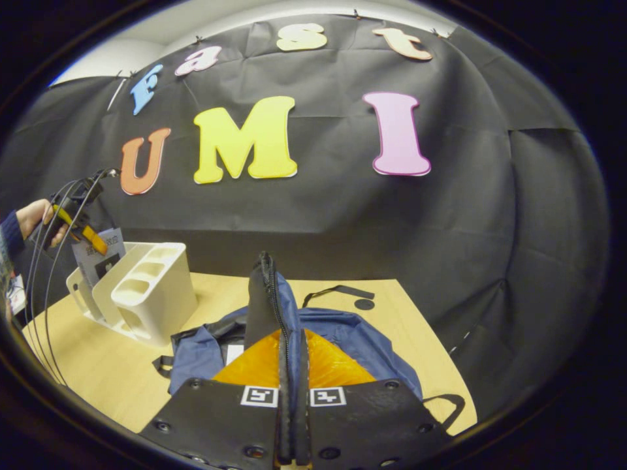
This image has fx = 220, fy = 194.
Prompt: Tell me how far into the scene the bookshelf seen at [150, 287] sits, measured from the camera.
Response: Looks like 29.5cm.

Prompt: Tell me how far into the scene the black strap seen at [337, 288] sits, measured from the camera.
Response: Looks like 62.2cm.

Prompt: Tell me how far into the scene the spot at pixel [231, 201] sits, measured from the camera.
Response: Looks like 61.8cm.

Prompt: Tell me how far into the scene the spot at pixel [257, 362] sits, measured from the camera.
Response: Looks like 8.7cm.

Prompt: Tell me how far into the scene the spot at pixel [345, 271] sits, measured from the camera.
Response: Looks like 65.5cm.

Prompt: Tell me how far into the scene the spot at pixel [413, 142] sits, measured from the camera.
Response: Looks like 47.9cm.

